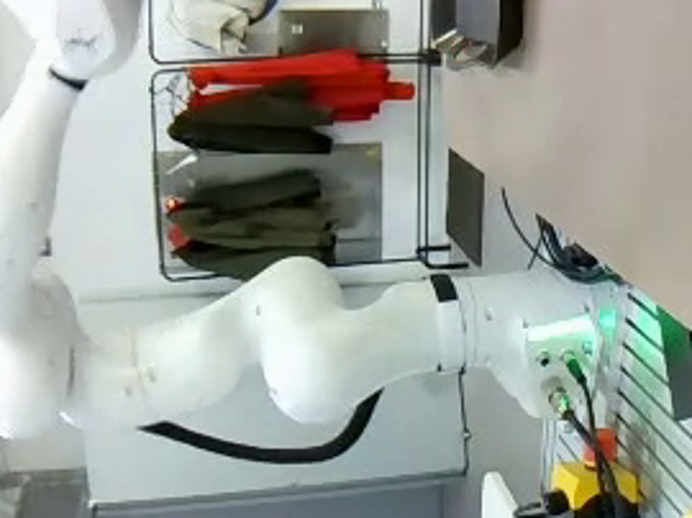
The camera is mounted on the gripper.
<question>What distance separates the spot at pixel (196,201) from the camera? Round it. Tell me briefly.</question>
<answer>Measured from the camera, the spot at pixel (196,201) is 4.6 meters away.</answer>
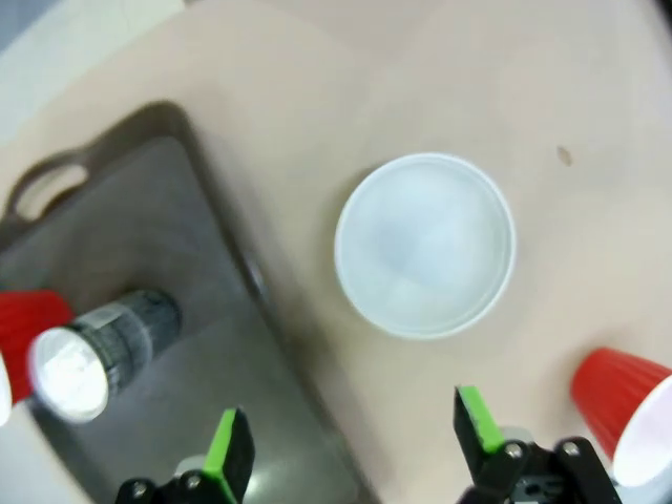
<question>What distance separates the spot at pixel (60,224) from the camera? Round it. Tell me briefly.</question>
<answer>Measured from the camera, the spot at pixel (60,224) is 0.3 meters away.</answer>
